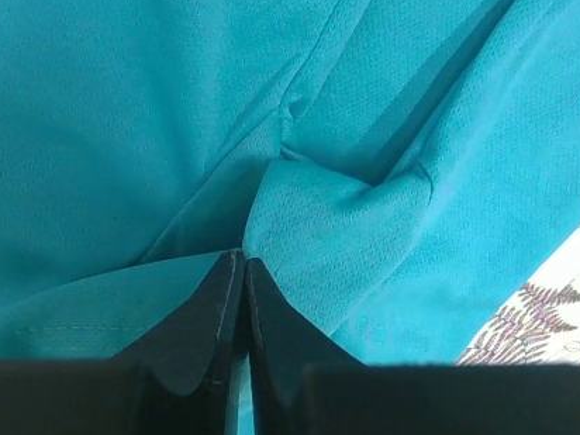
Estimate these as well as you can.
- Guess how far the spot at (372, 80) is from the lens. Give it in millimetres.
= 176
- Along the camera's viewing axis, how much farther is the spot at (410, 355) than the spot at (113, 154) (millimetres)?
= 70
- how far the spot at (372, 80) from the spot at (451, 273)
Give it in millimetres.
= 88
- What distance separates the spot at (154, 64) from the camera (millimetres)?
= 156
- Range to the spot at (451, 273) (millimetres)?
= 222
